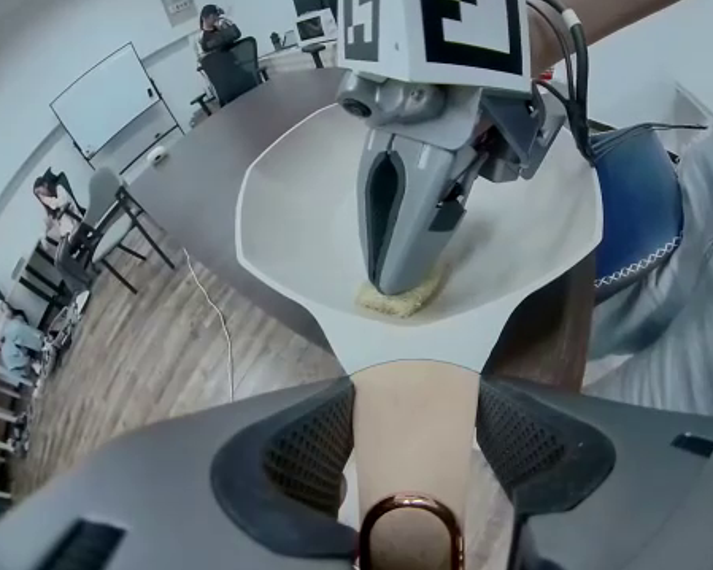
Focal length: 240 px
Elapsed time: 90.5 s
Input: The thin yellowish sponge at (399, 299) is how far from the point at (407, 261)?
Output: about 3.4 cm
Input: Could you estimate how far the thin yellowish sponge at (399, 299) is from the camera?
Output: about 16.6 cm
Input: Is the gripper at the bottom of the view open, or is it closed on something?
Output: Closed on a handle
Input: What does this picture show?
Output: It shows one gripper holding a pale pan-like object by its handle while another gripper holds a yellowish sponge against its inside, in a room with a table and chairs.
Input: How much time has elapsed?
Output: 90.5 s
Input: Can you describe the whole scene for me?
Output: A gripper with dark padded jaws holds a light-coloured pan-like object by its tan handle, while a second grey gripper with black-and-white markers presses a yellowish sponge against its inside. Behind them are a dark table, a wood-look floor, a whiteboard and some chairs. A person sits in the background near a monitor.
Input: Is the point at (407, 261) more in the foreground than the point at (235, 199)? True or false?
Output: true
